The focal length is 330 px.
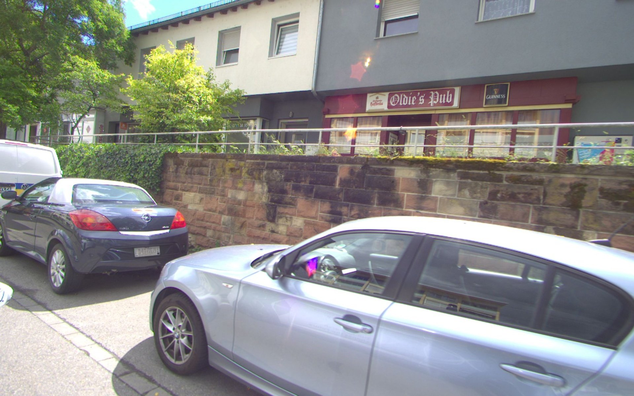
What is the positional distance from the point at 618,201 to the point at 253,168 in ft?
15.9

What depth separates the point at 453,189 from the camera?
3.97 metres

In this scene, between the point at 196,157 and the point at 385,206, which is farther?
the point at 196,157

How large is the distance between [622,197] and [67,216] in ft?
19.7

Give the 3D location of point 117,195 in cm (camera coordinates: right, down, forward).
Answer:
(-314, -17, 508)

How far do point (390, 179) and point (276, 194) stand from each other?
201 cm

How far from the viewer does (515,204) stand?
3610 millimetres

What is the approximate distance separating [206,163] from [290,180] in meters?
2.11

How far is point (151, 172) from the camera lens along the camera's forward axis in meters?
6.98

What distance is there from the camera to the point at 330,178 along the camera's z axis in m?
4.85

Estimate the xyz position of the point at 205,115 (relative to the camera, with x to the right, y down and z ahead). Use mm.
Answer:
(-3020, -2363, 8698)

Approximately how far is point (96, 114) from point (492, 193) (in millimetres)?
19865

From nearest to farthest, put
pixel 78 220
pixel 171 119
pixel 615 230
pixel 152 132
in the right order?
pixel 615 230 < pixel 78 220 < pixel 171 119 < pixel 152 132

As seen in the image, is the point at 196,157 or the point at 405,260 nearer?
the point at 405,260

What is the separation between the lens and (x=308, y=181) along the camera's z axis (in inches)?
201

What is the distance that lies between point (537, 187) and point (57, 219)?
18.4 ft

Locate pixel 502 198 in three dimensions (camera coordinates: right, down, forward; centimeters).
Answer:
(208, -9, 368)

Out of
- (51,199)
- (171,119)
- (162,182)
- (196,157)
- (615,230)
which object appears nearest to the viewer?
(615,230)

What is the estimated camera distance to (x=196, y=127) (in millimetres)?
7498

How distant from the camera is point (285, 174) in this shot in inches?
211

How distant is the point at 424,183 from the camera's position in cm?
416

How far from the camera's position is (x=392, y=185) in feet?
14.2
